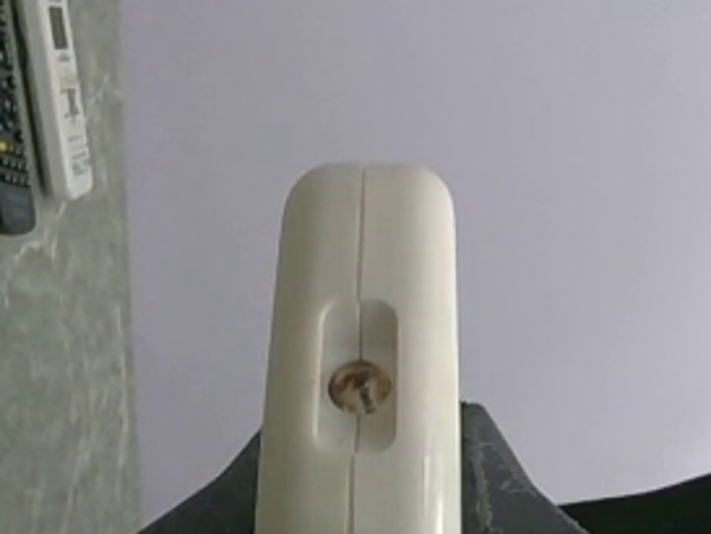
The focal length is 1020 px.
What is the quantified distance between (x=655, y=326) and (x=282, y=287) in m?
0.811

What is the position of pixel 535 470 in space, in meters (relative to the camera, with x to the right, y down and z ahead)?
(0.151, 0.170, 0.841)

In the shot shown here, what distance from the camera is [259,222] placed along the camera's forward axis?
0.881 metres

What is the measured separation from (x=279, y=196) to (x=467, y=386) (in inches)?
8.96

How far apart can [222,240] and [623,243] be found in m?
0.344

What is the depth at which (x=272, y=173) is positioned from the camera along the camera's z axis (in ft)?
2.914

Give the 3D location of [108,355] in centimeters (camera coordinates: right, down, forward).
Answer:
(-17.9, 6.5, 75.6)

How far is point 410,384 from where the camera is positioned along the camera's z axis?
0.086m

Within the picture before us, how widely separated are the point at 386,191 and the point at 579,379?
784 mm

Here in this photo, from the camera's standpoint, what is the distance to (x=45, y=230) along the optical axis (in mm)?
652

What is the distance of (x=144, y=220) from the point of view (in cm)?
88.5

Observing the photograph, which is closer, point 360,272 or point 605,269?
point 360,272

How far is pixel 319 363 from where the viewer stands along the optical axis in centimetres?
8.8

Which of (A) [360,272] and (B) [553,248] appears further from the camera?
(B) [553,248]

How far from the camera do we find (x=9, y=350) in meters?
0.570

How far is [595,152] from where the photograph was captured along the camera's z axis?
88.4 centimetres

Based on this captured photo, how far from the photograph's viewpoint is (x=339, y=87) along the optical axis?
900 mm

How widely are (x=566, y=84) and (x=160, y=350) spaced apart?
0.419 meters

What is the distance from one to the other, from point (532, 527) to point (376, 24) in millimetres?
849

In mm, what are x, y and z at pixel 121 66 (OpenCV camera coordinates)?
(-196, -168, 881)
